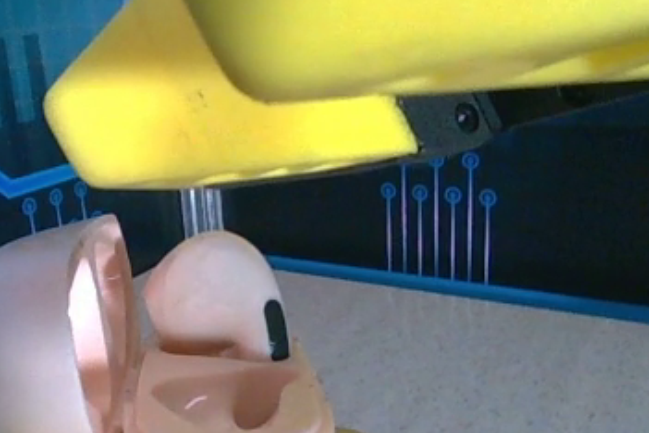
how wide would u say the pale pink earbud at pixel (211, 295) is about 0.6 inches
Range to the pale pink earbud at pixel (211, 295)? about 3.2 inches
